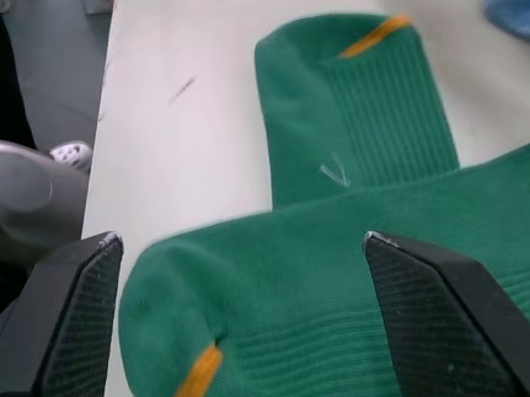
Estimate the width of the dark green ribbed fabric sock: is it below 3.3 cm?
no
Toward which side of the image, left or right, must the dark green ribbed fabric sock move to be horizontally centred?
left
